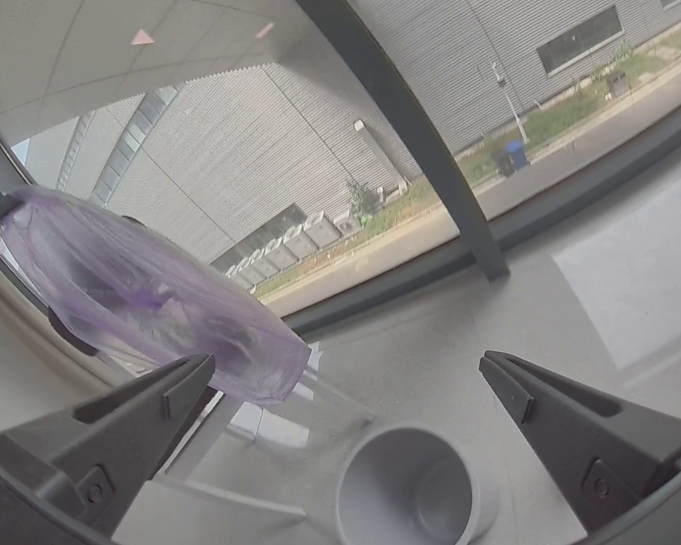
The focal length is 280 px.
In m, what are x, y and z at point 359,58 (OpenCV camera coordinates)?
(0.033, -0.359, 0.390)

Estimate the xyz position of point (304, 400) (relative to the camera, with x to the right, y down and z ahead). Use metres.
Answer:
(-0.117, 0.427, 0.909)

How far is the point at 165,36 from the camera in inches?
18.68

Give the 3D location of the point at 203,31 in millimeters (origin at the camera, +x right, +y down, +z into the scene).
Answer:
(-344, -568, 482)

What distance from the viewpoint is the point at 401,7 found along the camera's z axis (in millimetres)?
419

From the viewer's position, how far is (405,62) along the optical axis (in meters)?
0.503

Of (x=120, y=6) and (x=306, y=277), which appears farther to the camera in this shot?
(x=306, y=277)

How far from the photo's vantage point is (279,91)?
1.922ft

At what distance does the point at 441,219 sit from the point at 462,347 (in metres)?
0.364

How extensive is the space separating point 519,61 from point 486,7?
146mm

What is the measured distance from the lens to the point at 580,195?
0.584 metres

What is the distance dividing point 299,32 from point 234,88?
0.221 metres

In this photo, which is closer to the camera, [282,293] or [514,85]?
[514,85]

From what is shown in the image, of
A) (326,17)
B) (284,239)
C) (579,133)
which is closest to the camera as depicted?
(326,17)

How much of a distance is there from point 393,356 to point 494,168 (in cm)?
58.9

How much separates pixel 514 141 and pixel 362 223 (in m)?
0.482

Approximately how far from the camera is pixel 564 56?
41.9 cm

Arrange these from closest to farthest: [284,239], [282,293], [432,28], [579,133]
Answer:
[432,28] < [579,133] < [284,239] < [282,293]

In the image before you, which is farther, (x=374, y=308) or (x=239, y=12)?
(x=374, y=308)

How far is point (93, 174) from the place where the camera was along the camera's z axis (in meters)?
0.830

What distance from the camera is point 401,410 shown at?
68.0 centimetres

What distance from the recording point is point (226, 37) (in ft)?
1.620

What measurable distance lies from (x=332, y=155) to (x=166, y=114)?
51.0 centimetres
